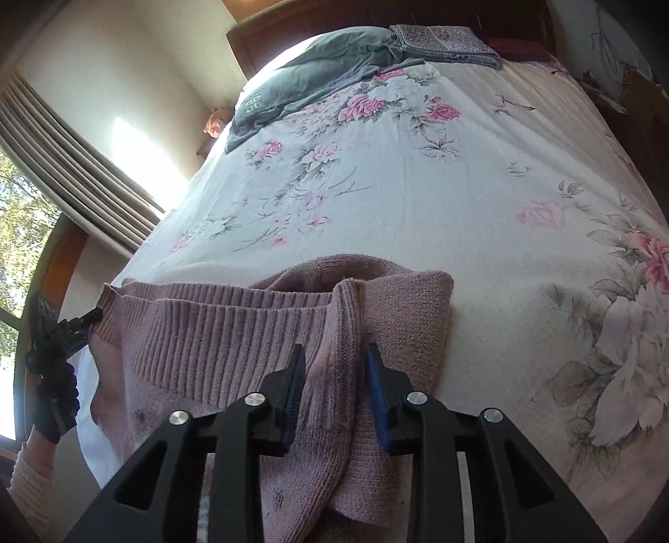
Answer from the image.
Using depth, how far is point (324, 152) from point (247, 159)? Tell me briefly.
=> 29.4 cm or so.
Using depth, how far is point (164, 128) from point (160, 211)? Tell me briefly.
=> 65.1 cm or so.
Using depth, how far is point (366, 442) from point (287, 332)? Tell me briefly.
=> 8.2 cm or so.
